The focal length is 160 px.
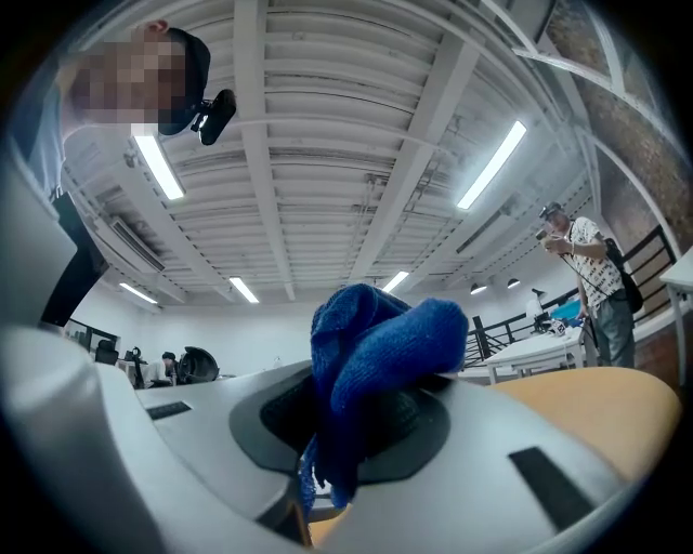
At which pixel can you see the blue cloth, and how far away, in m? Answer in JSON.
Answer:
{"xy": [374, 358], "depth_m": 0.074}

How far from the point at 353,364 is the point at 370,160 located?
2.058m

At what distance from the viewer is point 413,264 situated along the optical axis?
392.1 cm

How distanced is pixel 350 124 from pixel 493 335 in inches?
190.64

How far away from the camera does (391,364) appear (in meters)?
0.072

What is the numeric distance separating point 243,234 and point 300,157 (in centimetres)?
152.8

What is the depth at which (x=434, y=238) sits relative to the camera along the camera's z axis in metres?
3.066

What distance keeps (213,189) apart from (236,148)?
2.114 feet

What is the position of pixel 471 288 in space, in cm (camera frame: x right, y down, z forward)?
(318.8, 31.4, 356.6)

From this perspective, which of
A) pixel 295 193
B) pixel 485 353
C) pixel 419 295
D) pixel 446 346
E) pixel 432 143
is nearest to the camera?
pixel 446 346

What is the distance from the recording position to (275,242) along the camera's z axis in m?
2.303

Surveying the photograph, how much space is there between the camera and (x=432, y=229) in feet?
9.252

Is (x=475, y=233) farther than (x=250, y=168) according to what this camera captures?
Yes

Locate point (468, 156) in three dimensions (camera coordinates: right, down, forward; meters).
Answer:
(1.167, -1.146, 1.137)

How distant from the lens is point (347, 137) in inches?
53.32

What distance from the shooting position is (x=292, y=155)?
1424 millimetres

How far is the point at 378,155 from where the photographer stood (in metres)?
1.556

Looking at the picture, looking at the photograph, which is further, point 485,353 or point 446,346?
point 485,353
